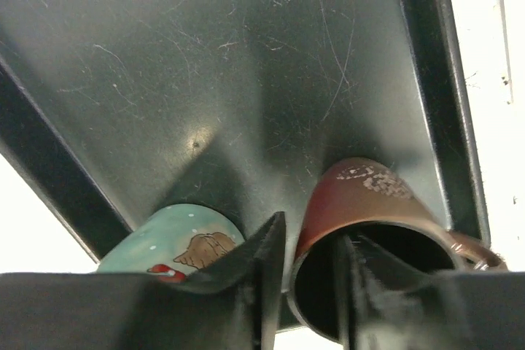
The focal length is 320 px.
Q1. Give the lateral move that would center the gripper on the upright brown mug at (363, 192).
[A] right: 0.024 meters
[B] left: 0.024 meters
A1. A

